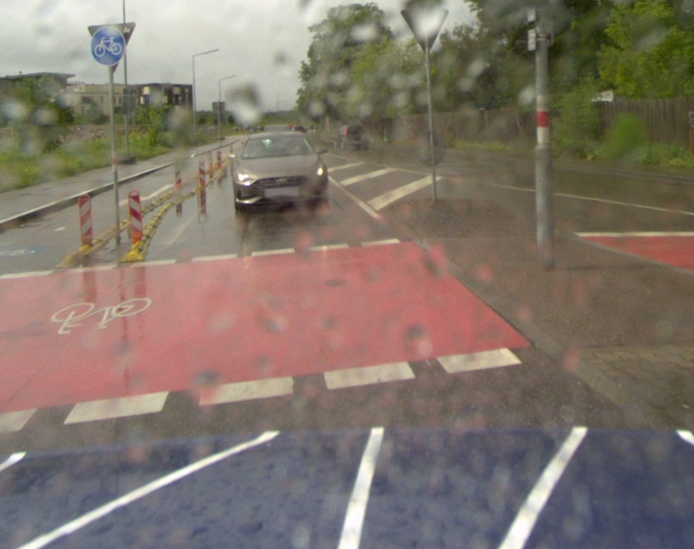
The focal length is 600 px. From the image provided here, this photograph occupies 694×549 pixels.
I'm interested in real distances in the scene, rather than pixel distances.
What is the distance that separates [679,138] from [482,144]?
1395 centimetres

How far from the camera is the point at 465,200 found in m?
12.3

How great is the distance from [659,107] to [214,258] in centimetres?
1594

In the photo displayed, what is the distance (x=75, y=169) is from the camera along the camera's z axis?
69.9 ft

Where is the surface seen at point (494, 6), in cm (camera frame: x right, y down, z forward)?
(836, -1485, 3092)

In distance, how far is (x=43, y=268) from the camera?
27.4ft

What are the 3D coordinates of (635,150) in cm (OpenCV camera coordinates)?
(929, -390, 1840)

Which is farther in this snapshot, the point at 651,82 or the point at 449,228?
the point at 651,82

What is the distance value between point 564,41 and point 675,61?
17383 mm

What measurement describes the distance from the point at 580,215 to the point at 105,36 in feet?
26.5

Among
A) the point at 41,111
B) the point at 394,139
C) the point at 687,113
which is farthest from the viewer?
the point at 394,139

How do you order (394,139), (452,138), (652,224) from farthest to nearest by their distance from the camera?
(394,139) → (452,138) → (652,224)

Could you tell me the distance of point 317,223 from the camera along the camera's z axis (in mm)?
10158

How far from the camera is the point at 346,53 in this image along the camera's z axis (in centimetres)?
5084

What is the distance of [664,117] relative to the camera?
1764 cm

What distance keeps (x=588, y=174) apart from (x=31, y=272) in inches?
593

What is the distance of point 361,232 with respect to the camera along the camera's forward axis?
907 cm

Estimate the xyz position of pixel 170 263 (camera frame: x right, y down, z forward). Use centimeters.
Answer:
(-221, -18, 791)

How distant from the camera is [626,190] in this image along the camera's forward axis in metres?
19.0

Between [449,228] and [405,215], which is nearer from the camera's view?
[449,228]

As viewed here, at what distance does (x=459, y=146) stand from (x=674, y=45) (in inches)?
586

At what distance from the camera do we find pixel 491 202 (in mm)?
11905

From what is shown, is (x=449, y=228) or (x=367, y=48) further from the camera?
(x=367, y=48)
